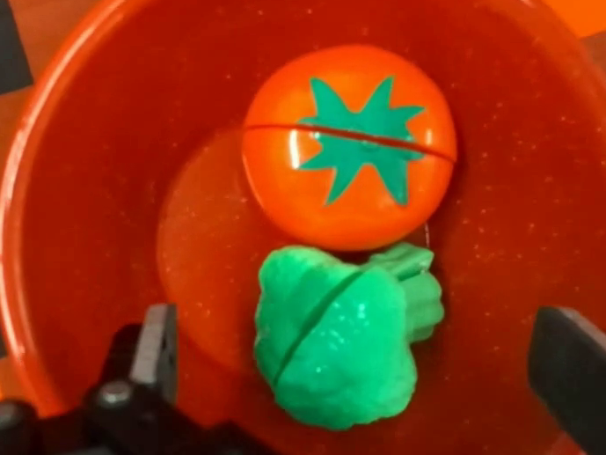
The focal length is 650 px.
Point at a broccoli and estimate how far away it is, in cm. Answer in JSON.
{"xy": [338, 342], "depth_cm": 15.6}
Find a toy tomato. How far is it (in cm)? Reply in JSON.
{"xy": [353, 174], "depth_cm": 16.7}
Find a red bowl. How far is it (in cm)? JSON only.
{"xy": [87, 201], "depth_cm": 18.0}
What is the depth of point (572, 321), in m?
0.147
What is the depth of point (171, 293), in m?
0.207
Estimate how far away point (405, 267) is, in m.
0.183
